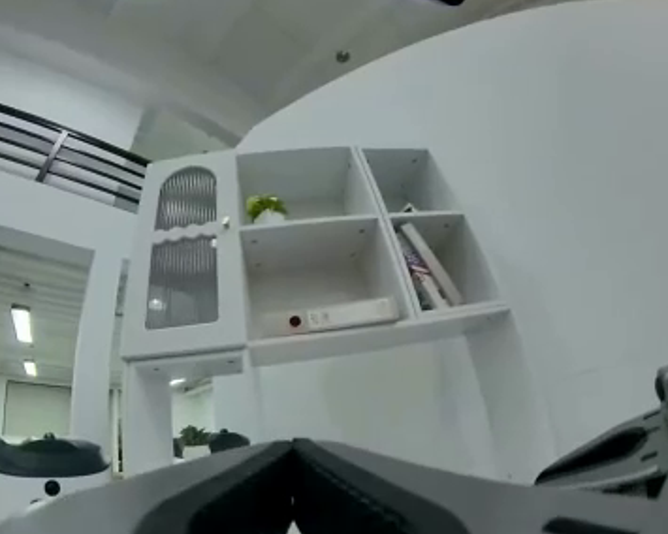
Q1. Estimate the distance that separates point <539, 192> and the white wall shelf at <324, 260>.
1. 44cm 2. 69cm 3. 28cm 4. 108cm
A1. 2. 69cm

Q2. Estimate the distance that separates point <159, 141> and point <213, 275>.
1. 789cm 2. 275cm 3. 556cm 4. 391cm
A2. 4. 391cm

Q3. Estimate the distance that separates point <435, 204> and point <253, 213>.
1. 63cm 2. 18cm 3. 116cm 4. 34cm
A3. 1. 63cm

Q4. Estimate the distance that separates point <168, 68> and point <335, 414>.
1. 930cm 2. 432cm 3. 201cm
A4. 2. 432cm

